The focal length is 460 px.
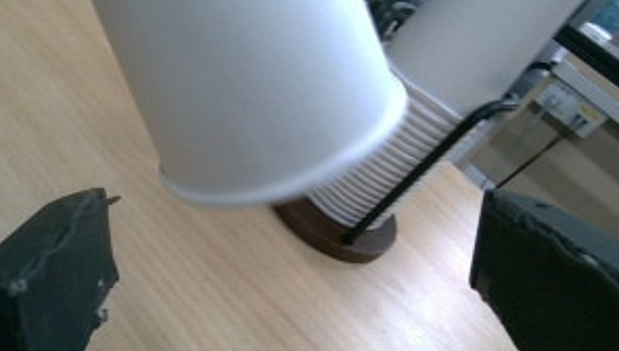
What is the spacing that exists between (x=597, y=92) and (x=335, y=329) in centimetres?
135.0

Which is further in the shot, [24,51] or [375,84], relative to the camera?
[24,51]

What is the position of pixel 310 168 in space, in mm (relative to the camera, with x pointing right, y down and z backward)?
(0, -2, -108)

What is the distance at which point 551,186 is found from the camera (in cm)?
145.3

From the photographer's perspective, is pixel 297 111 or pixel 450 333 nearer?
pixel 297 111

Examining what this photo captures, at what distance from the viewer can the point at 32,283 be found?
60 mm

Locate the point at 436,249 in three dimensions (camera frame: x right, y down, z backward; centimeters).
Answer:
(9.8, 5.8, -36.8)

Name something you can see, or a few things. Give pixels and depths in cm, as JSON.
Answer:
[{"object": "cup", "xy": [254, 63], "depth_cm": 9.9}]

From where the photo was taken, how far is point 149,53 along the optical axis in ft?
0.325

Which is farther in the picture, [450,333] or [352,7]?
[450,333]

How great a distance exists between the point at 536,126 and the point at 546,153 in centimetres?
8.9

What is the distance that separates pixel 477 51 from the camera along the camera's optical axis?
0.776 feet

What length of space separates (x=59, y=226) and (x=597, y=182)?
1.571 metres

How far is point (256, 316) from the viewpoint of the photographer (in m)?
0.224

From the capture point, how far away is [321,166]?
0.108 metres

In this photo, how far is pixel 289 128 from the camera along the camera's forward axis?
105 mm

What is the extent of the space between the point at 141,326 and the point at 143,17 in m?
0.138

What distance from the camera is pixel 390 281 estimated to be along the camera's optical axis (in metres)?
0.307
